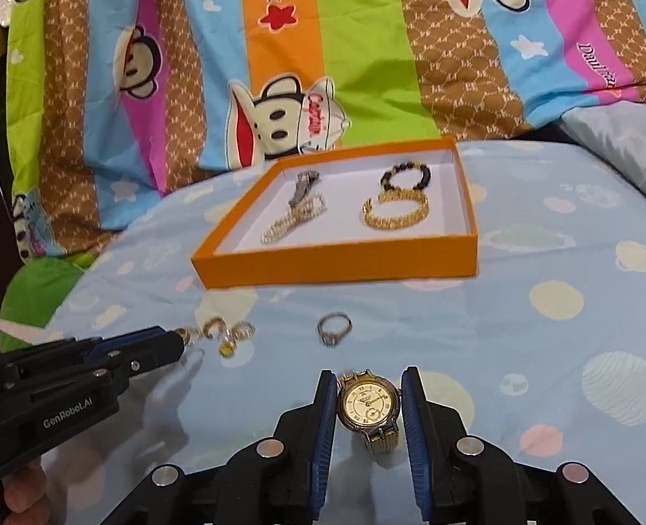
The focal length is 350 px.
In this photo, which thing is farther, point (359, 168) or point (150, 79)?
point (150, 79)

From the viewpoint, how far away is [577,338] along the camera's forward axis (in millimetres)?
146

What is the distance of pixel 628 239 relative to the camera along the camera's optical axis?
19.1cm

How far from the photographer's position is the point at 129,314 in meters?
0.284

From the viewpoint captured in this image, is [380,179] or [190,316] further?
[380,179]

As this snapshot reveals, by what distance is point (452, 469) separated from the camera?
0.063 metres

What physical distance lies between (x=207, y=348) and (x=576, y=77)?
2.020 ft

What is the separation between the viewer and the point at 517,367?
14.6 cm

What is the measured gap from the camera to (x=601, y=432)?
0.335 feet

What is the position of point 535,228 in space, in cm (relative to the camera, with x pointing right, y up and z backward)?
(16.0, 2.9, -23.1)

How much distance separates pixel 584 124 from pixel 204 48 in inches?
24.63

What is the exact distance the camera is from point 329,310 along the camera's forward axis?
21.7 centimetres

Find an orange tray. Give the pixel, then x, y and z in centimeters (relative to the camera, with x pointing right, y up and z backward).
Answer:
(334, 269), at (0.8, -0.5, -22.9)

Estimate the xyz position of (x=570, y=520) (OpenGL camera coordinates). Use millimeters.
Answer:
(44, -47, -38)

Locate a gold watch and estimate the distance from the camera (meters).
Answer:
[369, 406], 0.109 meters

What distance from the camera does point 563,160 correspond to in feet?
1.050

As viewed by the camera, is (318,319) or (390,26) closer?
(318,319)

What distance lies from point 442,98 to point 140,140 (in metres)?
0.592

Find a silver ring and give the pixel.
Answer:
[334, 329]

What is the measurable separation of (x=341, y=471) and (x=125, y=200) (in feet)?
2.301
